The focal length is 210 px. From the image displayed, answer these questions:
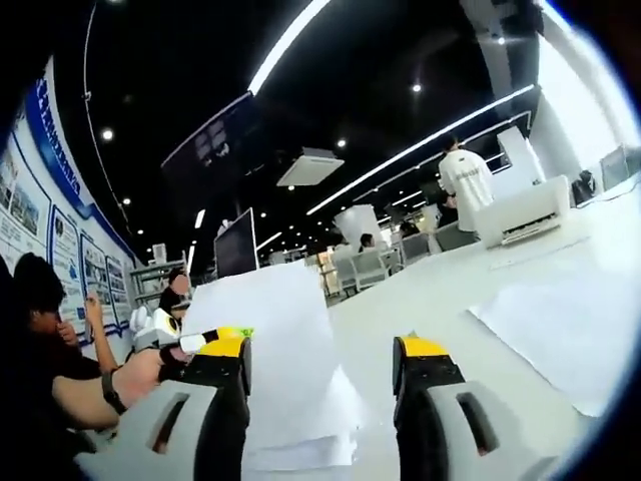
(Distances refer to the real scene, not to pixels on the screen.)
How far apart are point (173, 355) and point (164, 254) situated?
4753 mm

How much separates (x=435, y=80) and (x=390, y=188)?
376.7 centimetres

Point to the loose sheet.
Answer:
[560, 330]

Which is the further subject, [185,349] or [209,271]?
[209,271]

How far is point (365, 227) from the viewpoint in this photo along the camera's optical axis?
600.9 cm

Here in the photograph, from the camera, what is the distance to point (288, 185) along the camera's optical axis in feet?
12.339

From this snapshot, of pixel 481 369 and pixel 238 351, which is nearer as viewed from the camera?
pixel 238 351

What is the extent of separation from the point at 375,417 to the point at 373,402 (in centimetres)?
2.1

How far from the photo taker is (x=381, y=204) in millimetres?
5921

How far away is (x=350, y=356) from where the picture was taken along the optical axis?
10.04 inches

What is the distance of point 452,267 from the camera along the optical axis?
0.582 meters

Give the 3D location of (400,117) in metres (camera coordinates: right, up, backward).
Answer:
(1.350, 2.149, -2.966)

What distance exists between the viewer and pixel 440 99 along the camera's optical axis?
2522 millimetres

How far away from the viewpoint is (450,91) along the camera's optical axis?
229.9 cm

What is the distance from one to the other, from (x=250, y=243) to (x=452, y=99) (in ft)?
13.024

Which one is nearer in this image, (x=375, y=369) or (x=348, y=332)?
(x=375, y=369)

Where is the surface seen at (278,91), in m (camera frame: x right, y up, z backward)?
(-0.506, 1.826, -2.027)

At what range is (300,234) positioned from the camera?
5652 mm
